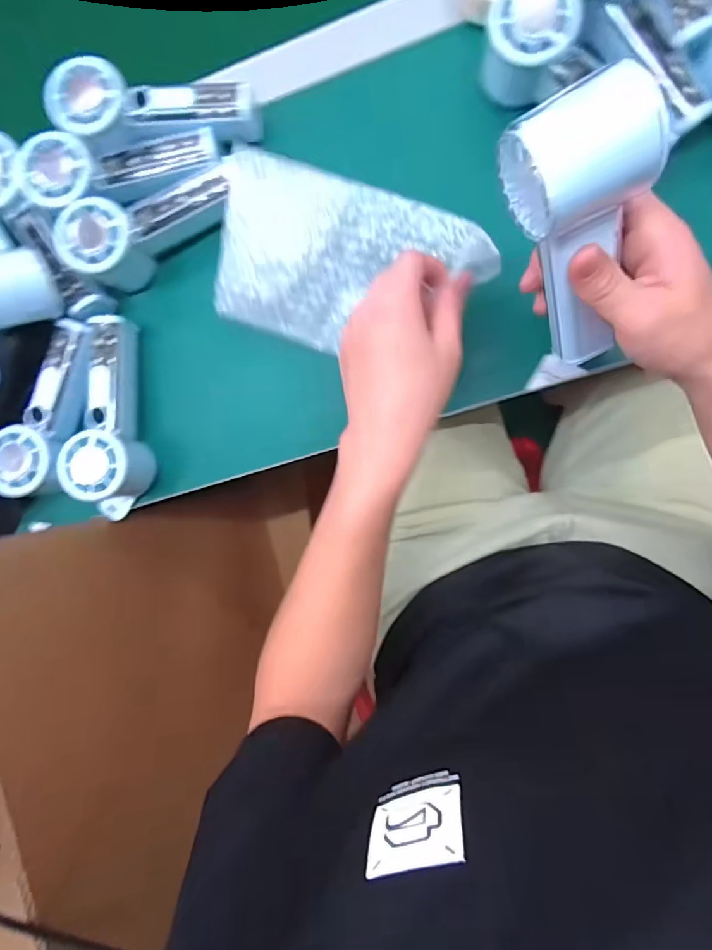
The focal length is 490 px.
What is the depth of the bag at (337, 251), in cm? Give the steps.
Edges: (227, 183), (500, 273)
True size ≈ 21.3 cm
Apparent size = sqrt((500 - 227)^2 + (273 - 183)^2) = 287 px
Distance from the camera = focal length * true size / apparent size = 490 * 21.3 / 287 = 36.4 cm
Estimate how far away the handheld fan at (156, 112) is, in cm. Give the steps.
Edges: (42, 95), (262, 135)
True size ≈ 17.6 cm
Apparent size = sqrt((262 - 42)^2 + (135 - 95)^2) = 224 px
Distance from the camera = focal length * true size / apparent size = 490 * 17.6 / 224 = 38.5 cm
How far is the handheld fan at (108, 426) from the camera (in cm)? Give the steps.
Edges: (128, 320), (87, 503)
True size ≈ 16.2 cm
Apparent size = sqrt((128 - 87)^2 + (503 - 320)^2) = 188 px
Distance from the camera = focal length * true size / apparent size = 490 * 16.2 / 188 = 42.2 cm
